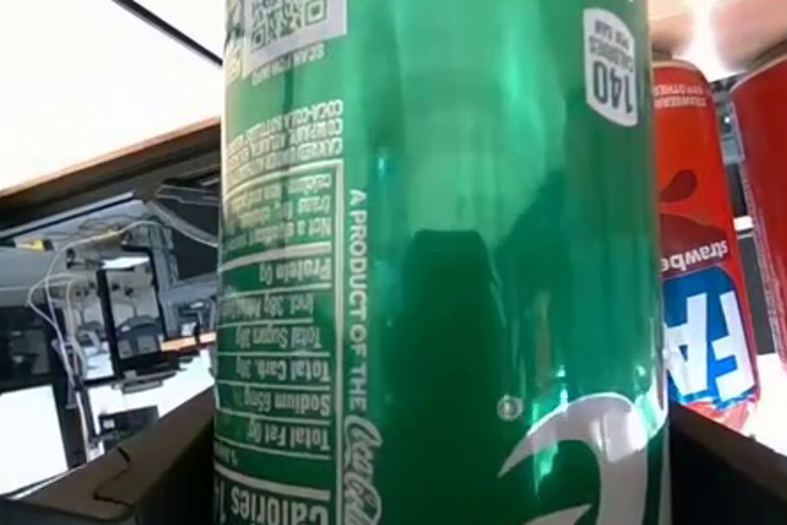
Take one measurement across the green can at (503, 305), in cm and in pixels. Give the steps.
True span: about 6.0 cm
Edges: (220, 305), (660, 305)
Span in pixels = 660 - 220 = 440 px
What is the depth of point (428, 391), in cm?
6.5
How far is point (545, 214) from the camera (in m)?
0.07
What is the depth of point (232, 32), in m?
0.08
